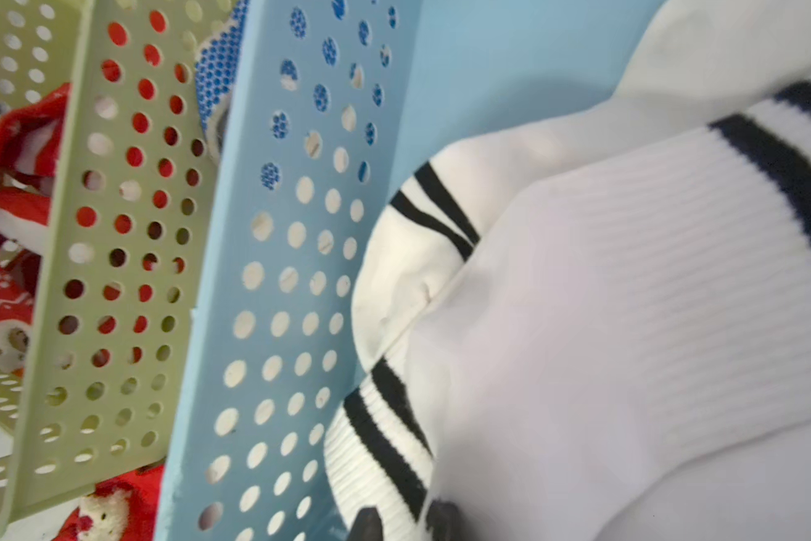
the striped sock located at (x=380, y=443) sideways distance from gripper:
9 mm left.
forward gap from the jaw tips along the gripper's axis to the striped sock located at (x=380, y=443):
46 mm.
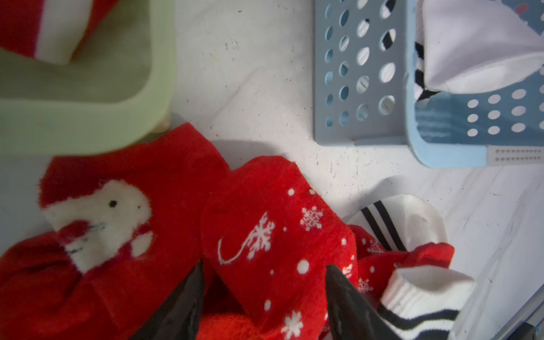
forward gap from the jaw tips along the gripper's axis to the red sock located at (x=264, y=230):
16 mm.
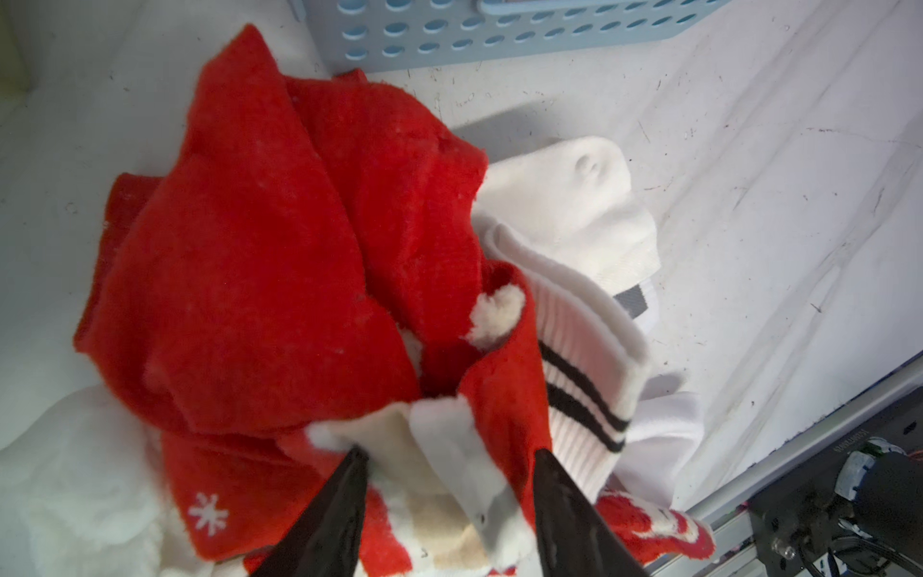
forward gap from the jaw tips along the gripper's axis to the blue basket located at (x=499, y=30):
100 mm.
